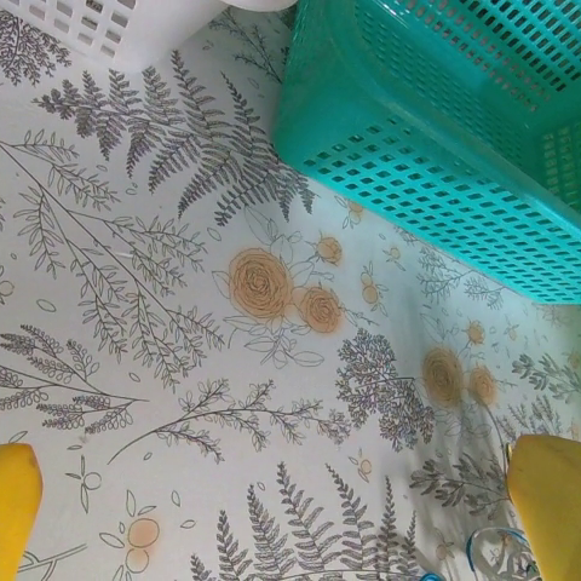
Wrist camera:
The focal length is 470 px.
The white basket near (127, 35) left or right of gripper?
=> left
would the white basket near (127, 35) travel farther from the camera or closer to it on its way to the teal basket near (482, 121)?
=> farther
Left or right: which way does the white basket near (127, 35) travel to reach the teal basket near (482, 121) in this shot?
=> right
